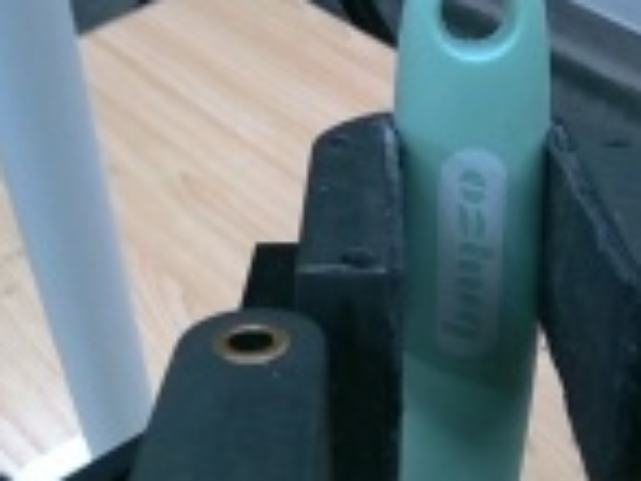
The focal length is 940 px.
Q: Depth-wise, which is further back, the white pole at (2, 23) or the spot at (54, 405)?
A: the spot at (54, 405)
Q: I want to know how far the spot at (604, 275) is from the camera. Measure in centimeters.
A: roughly 8.0cm
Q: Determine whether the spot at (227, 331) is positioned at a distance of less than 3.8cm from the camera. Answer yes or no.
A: no
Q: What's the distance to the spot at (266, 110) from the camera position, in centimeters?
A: roughly 59.5cm
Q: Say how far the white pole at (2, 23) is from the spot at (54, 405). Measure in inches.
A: roughly 12.8in
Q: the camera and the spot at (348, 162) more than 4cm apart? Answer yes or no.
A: yes
